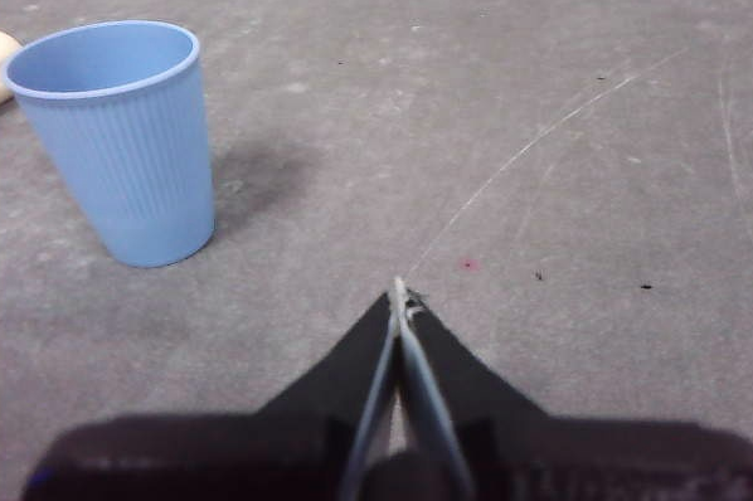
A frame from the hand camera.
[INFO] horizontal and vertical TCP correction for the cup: 0.118 m to the left, then 0.007 m up
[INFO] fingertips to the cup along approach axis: 0.118 m
